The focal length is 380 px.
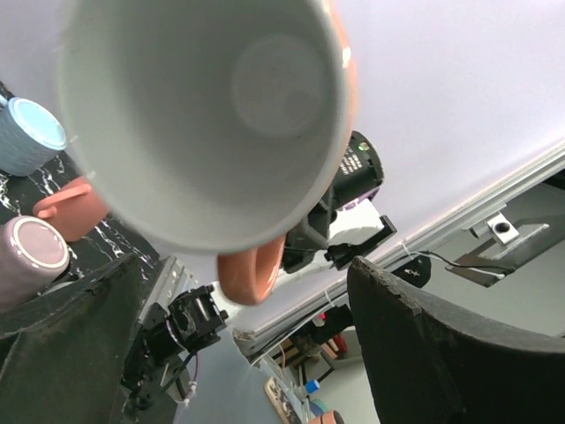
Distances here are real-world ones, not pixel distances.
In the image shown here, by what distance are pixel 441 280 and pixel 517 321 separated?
602 mm

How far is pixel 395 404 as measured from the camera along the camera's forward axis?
0.10 m

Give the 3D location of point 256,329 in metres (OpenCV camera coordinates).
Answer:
(-0.066, 0.289, 0.939)

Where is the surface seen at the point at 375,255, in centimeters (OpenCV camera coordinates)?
(21.2, 10.1, 89.9)

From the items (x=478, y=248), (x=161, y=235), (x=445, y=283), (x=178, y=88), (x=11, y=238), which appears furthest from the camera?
(x=445, y=283)

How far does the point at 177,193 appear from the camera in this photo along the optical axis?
0.12 metres

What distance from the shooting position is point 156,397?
0.56 m

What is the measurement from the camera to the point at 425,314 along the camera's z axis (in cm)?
8.9

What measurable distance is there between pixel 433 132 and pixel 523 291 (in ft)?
9.27

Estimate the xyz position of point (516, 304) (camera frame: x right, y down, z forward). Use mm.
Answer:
(1766, 699, 3018)

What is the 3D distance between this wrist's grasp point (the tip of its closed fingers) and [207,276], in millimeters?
785

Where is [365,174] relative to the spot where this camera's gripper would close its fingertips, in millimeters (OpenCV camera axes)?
(83, -50, 175)

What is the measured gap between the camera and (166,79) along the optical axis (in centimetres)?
12.9

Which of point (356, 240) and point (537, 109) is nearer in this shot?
point (356, 240)

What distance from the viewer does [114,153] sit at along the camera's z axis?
0.367ft

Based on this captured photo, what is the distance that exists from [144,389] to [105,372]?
1.658 ft

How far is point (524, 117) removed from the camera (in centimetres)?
82.1

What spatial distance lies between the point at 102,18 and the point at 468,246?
3.318 ft

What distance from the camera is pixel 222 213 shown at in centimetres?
11.8

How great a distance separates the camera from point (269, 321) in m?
0.93

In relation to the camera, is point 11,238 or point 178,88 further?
point 11,238

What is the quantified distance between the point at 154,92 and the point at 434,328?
109 millimetres

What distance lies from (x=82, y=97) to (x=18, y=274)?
1.240 ft

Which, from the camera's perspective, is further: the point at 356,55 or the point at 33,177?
the point at 356,55

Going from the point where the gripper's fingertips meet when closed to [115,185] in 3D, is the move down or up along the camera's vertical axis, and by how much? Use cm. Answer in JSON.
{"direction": "up", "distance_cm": 2.7}

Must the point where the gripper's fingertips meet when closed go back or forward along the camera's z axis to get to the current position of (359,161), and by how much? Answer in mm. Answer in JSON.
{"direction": "forward", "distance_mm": 172}

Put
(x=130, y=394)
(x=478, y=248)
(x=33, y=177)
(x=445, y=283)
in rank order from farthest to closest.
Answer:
(x=445, y=283)
(x=478, y=248)
(x=33, y=177)
(x=130, y=394)
